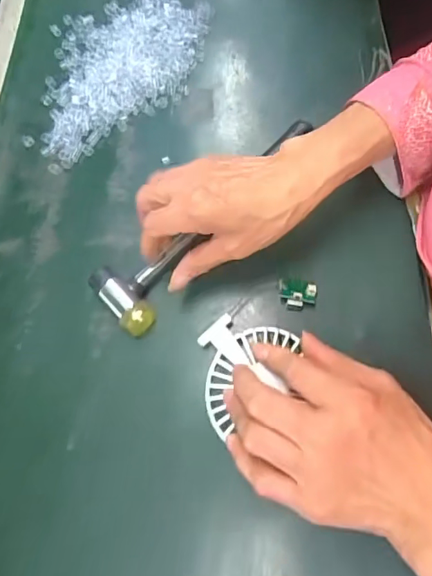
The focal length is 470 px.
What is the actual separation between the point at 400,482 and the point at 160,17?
0.47m

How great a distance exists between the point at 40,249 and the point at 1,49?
0.25m

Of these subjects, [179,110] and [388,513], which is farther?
[179,110]

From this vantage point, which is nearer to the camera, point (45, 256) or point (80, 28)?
point (45, 256)

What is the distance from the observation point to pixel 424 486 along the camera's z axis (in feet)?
0.96

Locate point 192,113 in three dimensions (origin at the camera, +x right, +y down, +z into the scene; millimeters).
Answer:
(-24, -182, 448)

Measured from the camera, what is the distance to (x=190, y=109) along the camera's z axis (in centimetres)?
45.0

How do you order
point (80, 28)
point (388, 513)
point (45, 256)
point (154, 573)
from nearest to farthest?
1. point (388, 513)
2. point (154, 573)
3. point (45, 256)
4. point (80, 28)

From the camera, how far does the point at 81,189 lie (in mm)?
440

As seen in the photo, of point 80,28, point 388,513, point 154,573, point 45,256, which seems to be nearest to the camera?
point 388,513

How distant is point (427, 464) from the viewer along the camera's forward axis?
29.2cm

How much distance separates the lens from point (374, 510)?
0.30 m

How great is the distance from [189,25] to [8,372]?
37.0cm

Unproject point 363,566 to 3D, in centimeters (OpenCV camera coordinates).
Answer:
(10.3, 17.5, 36.6)

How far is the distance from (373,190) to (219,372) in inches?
9.12

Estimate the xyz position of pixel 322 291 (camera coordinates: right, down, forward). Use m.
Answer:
(0.106, -0.005, 0.466)

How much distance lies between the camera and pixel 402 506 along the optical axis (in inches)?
11.75

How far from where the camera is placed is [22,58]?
494 mm

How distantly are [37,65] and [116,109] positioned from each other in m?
0.12

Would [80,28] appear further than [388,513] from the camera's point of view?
Yes

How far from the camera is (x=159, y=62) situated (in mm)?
452

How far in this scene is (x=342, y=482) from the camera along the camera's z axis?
0.30 metres

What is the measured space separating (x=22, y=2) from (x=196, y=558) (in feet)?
1.85
